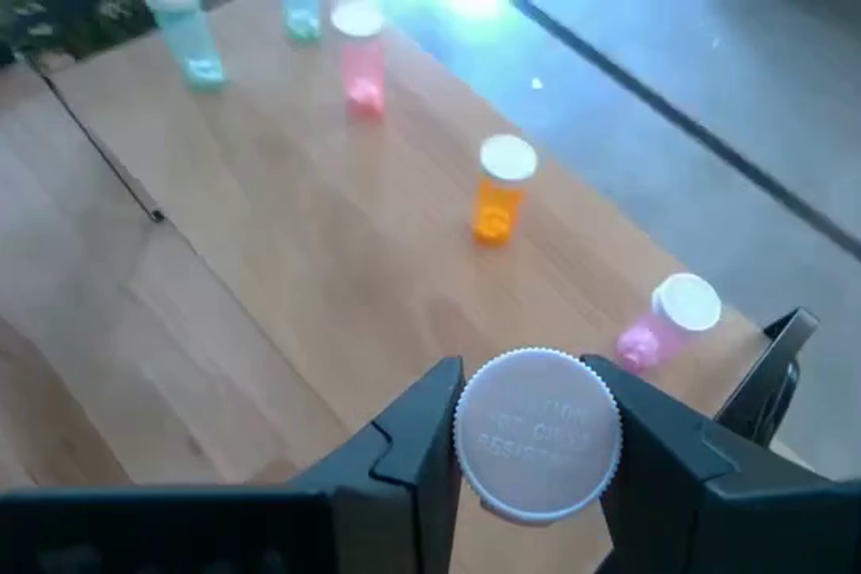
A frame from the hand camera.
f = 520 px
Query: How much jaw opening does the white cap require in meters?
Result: 0.026 m, roughly.
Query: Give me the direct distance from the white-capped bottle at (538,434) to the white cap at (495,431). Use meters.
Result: Straight line: 0.007 m.
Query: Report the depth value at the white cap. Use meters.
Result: Somewhere near 0.079 m.
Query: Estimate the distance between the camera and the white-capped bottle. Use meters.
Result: About 0.078 m from the camera.
